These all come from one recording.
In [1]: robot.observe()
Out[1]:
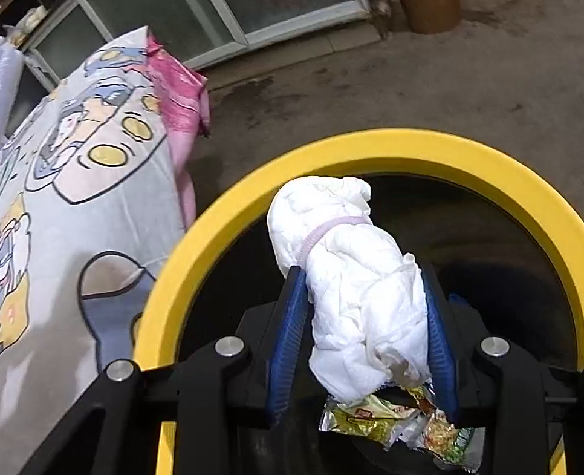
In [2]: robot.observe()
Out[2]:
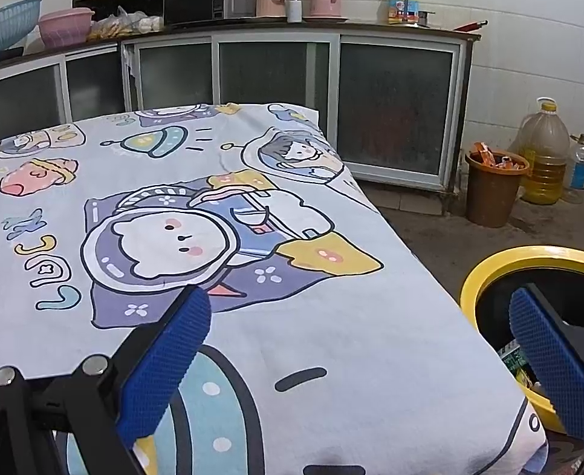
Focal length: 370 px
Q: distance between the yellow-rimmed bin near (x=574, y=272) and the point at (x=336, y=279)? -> ~32.4 cm
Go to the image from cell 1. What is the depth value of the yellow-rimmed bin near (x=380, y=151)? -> ~21.9 cm
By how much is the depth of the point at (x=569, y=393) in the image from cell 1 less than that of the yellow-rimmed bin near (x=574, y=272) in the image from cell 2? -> 30.9 cm
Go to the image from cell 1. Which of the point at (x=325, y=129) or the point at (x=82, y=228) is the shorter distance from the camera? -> The point at (x=82, y=228)
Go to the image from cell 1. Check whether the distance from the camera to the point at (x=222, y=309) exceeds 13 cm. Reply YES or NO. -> YES
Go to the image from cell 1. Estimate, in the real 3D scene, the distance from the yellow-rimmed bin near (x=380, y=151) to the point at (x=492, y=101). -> ~75.9 cm
